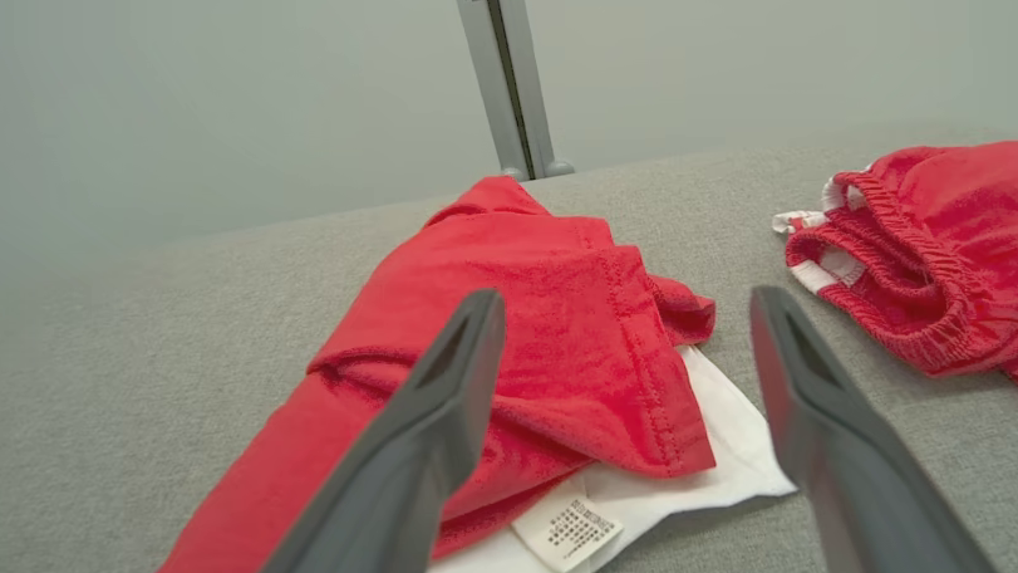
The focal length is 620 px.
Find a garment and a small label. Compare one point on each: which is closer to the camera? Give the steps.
Garment: pixel (1014, 255), depth ≈ 25.5 cm
Small label: pixel (562, 529), depth ≈ 21.1 cm
Depths: 21.1 < 25.5
Closer to the camera: small label
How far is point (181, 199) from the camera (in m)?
0.863
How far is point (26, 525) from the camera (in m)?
0.253
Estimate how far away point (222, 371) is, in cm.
32.3
